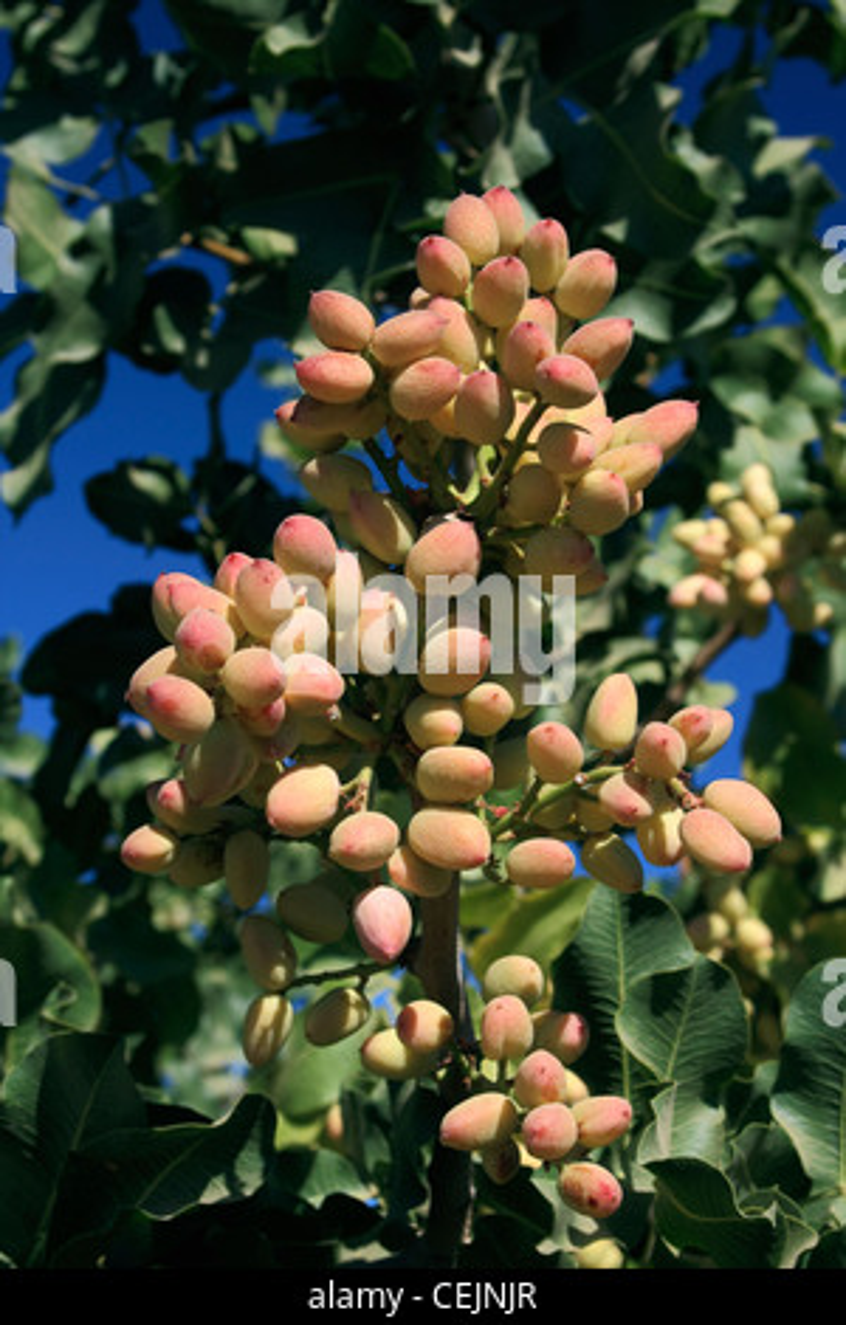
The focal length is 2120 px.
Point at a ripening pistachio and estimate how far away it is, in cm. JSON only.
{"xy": [187, 599], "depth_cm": 52.1}
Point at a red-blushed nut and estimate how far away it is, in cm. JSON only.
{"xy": [382, 923], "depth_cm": 51.9}
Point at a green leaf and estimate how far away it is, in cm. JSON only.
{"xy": [616, 974], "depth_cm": 61.7}
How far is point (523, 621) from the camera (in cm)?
54.7
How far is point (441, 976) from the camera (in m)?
0.55
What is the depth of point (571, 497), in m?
0.53
